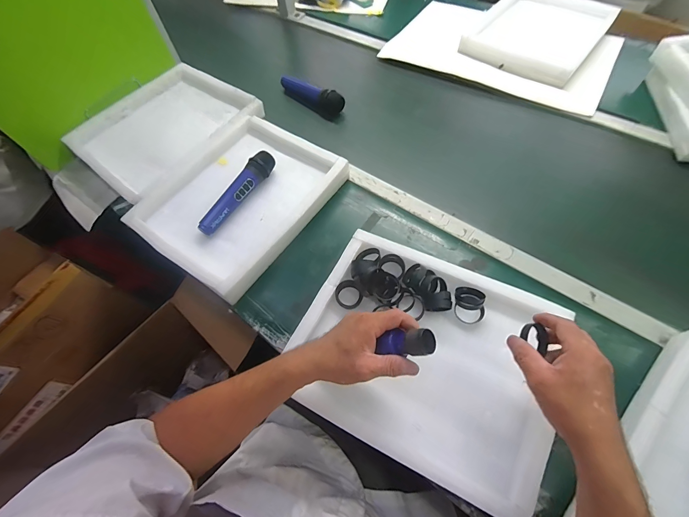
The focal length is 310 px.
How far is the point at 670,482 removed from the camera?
1.290 feet

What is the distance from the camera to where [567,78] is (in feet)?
2.478

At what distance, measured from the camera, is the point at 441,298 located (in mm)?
471

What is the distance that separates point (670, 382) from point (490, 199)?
1.797 ft

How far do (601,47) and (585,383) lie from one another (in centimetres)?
98.7

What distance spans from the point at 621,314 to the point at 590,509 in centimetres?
34.2

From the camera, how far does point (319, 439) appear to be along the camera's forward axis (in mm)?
532

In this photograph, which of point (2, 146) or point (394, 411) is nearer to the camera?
point (394, 411)

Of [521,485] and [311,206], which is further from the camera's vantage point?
[311,206]

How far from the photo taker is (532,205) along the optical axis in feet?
2.643

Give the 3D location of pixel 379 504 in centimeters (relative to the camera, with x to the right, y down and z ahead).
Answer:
(5.4, 38.0, 48.7)

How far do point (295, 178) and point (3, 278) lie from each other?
0.824 metres

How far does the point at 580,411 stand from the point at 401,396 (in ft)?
0.719

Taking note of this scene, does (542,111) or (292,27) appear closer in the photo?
(542,111)

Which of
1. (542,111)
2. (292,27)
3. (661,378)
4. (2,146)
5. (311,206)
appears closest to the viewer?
(661,378)

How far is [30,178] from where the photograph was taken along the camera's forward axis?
0.915 m

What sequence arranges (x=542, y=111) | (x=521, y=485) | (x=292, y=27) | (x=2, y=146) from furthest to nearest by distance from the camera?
(x=292, y=27), (x=2, y=146), (x=542, y=111), (x=521, y=485)

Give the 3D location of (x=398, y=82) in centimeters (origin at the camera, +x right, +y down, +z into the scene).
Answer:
(15.2, -49.6, 88.6)

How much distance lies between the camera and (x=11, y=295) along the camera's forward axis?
0.851 m

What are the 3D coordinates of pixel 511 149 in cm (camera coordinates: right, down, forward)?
(42.1, -27.5, 79.4)

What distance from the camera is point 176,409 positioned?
0.366 metres

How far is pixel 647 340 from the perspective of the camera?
0.474 m

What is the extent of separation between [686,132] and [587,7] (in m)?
0.513
